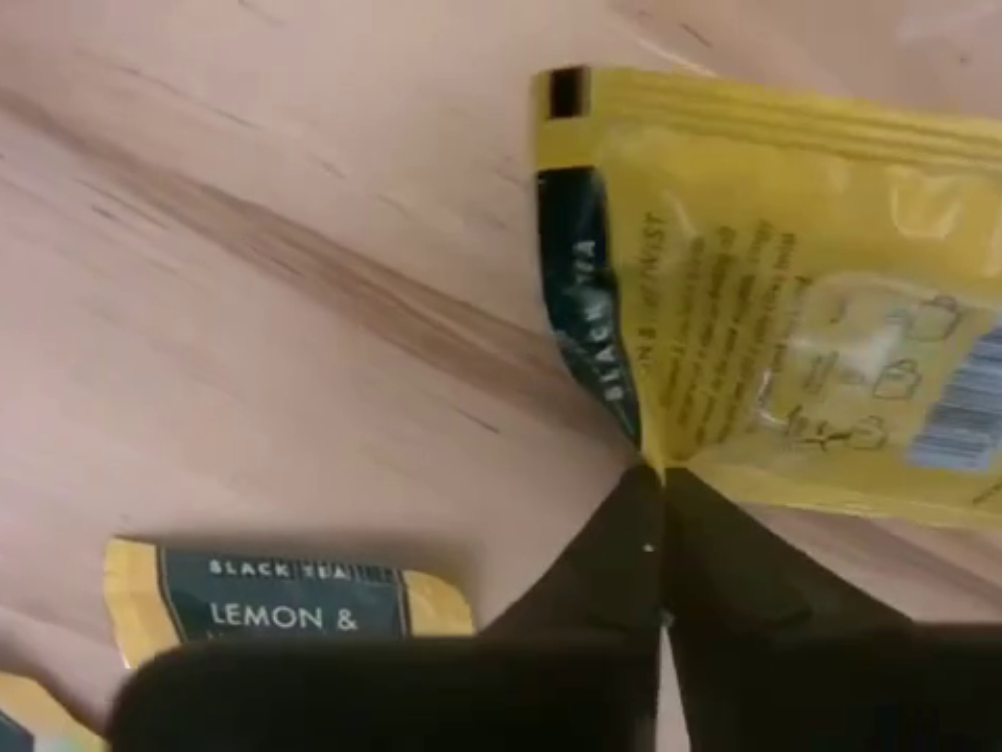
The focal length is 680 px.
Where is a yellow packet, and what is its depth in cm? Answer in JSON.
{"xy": [871, 291], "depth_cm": 8.8}
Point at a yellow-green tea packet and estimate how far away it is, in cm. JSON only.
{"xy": [1, 717], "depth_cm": 12.2}
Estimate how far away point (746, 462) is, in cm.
10.3
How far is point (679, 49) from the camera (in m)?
0.08
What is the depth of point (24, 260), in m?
0.09
